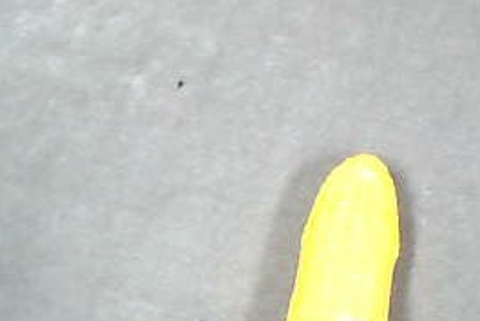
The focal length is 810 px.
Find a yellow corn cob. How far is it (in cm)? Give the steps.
Pixel: (348, 258)
Endpoints: (293, 294), (386, 315)
Apparent size = √((386 − 293)² + (315 − 294)²) = 95 px
True size ≈ 3.9 cm
Distance = focal length × true size / apparent size = 810 × 3.9 / 95 = 33.3 cm
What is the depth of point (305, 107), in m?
0.416
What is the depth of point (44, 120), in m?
0.415
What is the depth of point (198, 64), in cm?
43.1
